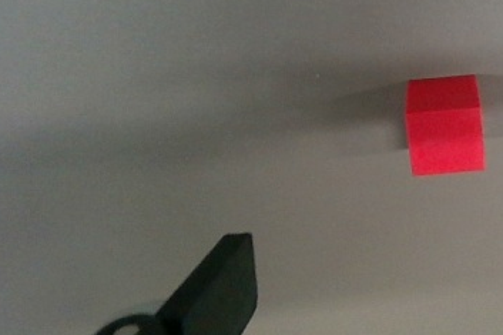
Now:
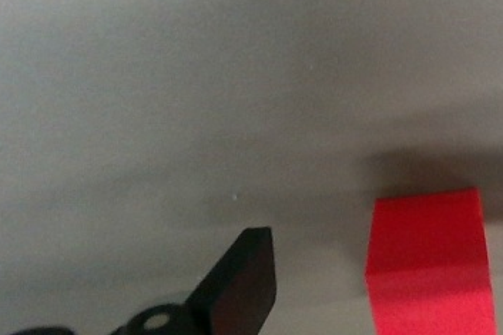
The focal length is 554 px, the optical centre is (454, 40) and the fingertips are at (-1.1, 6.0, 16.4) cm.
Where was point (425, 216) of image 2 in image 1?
[442, 87]
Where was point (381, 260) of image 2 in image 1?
[414, 107]
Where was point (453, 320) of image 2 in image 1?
[458, 146]
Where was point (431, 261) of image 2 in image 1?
[446, 108]
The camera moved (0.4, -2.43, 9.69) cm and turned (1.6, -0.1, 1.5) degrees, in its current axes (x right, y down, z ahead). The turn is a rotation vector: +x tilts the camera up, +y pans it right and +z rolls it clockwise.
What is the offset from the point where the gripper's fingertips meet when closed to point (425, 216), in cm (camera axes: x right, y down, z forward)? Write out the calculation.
Match in image 1: (442, 87)
Lens distortion: small
Corrected for the turn = (442, 87) rotated by (-1.6, 0.1, -1.5) degrees = (444, 103)
Parallax in y = 103 - 216 = -113 px
Pixels from centre = 103 - 40 = 63 px
Depth = (focal length × move down - pixels from centre × move ahead) / parallax = (554 × (-2.43) - 63 × 9.69) / (-113) = (-1346.22 - 610.47) / (-113) = -1956.69 / (-113) = 17.3 cm
Right of the camera = (x - centre x) × depth / focal length = (425 - 454) × 17.3 / 554 = -0.9 cm
Down from the camera = (y - centre y) × depth / focal length = (216 - 40) × 17.3 / 554 = 5.5 cm
From the fingertips = (right, down, depth) - fingertips = (-0.9, 5.5, 17.3) - (-1.1, 6.0, 16.4) = (0.2, -0.5, 0.9) cm
Between the fingers? maybe
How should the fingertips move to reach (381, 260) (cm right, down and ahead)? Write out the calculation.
Match in image 1: (414, 107)
Lens distortion: small
Corrected for the turn = (414, 107) rotated by (-1.6, 0.1, -1.5) degrees = (417, 124)
Parallax in y = 124 - 260 = -136 px
Pixels from centre = 124 - 40 = 84 px
Depth = (focal length × move down - pixels from centre × move ahead) / parallax = (554 × (-2.43) - 84 × 9.69) / (-136) = (-1346.22 - 813.96) / (-136) = -2160.18 / (-136) = 15.9 cm
Right of the camera = (x - centre x) × depth / focal length = (381 - 454) × 15.9 / 554 = -2.1 cm
Down from the camera = (y - centre y) × depth / focal length = (260 - 40) × 15.9 / 554 = 6.3 cm
From the fingertips = (right, down, depth) - fingertips = (-2.1, 6.3, 15.9) - (-1.1, 6.0, 16.4) = (-1.0, 0.3, -0.5) cm
Between the fingers? yes
